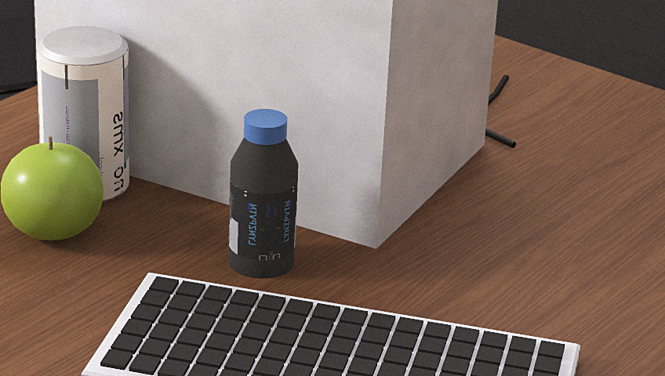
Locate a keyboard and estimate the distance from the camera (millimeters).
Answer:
[303,339], 1155 millimeters

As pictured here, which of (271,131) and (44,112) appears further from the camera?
(44,112)

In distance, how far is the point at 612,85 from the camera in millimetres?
1571

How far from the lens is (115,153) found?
1323mm

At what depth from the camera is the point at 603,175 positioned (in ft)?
4.652

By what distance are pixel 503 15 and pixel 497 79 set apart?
31.9cm

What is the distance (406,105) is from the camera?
1278mm

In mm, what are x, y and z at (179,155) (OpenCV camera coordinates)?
(-117, -25, 1349)

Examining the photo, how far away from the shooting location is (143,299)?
3.903 feet

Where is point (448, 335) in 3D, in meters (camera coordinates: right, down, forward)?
(0.076, 0.098, 1.169)

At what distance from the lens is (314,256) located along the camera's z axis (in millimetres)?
1284

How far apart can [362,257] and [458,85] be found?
6.65 inches

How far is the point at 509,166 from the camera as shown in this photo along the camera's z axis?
1.424 meters

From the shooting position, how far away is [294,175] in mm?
1229

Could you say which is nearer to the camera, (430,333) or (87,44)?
(430,333)

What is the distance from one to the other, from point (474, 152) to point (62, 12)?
1.145ft

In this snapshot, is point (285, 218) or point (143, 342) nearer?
point (143, 342)

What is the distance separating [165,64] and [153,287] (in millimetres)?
197
